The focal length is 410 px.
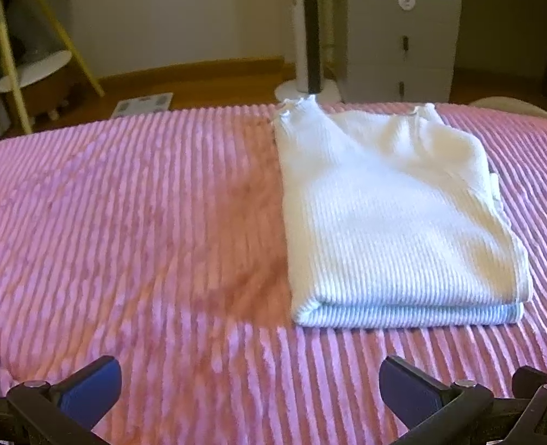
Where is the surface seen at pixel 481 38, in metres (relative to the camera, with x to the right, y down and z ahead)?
(0.939, -0.846, 1.540)

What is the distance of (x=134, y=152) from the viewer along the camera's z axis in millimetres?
448

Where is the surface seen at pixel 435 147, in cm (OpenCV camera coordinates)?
(15.6, -7.4, 36.8)

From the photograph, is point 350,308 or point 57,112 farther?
point 57,112

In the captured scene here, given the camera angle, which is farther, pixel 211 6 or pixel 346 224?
pixel 211 6

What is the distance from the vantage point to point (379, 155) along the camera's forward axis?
1.238 feet

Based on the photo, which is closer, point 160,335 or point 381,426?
point 381,426

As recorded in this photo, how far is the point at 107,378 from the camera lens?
0.368 feet

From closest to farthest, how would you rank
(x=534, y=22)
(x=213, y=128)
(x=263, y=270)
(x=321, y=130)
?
(x=263, y=270)
(x=321, y=130)
(x=213, y=128)
(x=534, y=22)

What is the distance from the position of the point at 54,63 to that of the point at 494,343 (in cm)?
180.3

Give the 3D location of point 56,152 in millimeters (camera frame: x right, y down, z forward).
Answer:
(-281, -98, 476)

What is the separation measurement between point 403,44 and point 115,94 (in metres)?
1.269

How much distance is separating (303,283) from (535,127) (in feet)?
1.420

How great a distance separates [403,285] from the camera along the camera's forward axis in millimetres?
251

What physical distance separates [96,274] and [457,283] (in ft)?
0.931

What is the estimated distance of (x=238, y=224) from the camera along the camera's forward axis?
0.354 m

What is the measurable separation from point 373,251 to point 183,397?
6.17 inches

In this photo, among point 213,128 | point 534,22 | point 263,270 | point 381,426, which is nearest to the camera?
point 381,426

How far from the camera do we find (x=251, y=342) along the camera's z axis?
0.883 feet

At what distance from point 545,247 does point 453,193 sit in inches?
4.78

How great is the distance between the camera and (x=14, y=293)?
30.7 cm

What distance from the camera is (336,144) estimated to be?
37.8cm

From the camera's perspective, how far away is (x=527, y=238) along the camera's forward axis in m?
0.338
